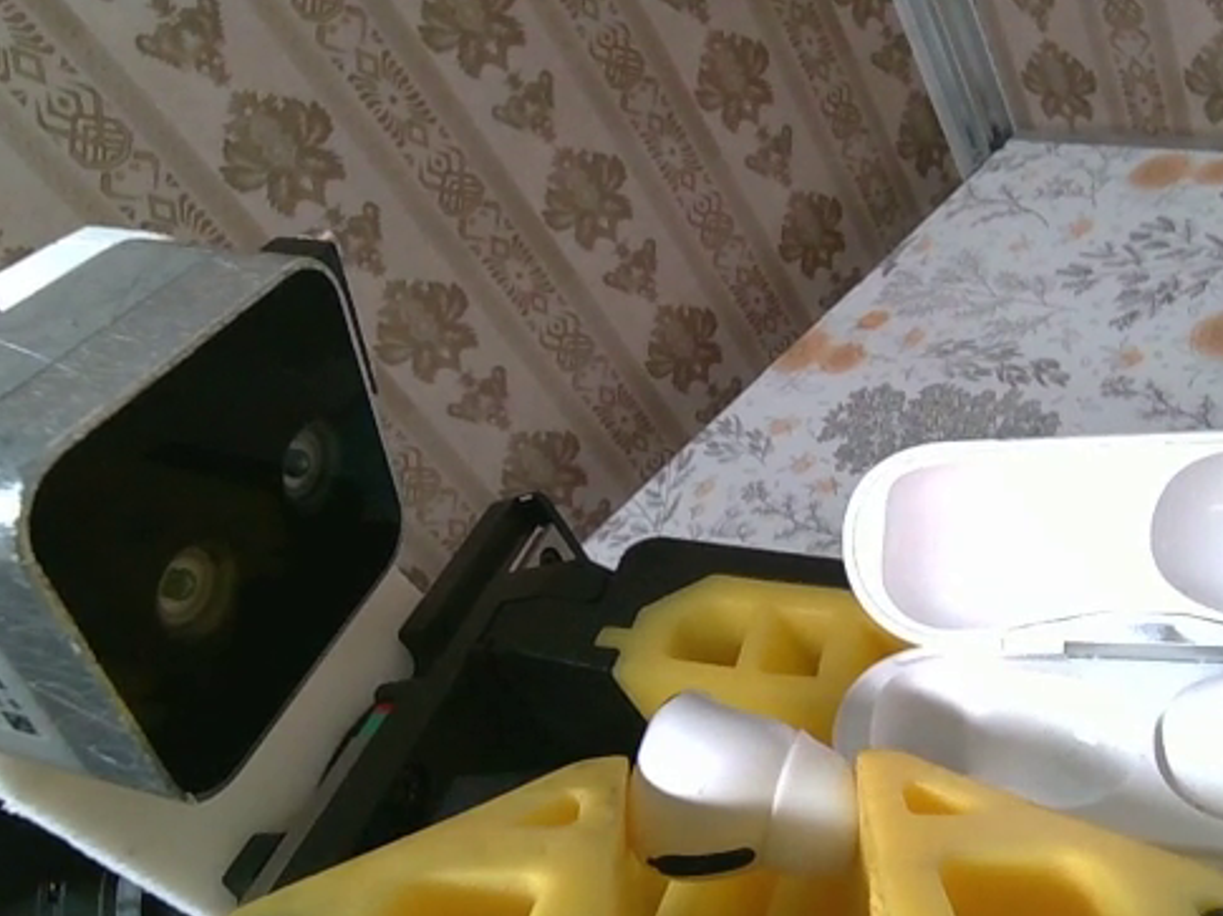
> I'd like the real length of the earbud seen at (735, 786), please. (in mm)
roughly 19 mm
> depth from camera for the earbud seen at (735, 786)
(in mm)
roughly 82 mm
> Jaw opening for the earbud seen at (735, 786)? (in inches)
roughly 0.5 in
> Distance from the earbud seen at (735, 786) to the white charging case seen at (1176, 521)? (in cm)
roughly 4.9 cm
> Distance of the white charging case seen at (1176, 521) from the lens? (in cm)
roughly 9.4 cm
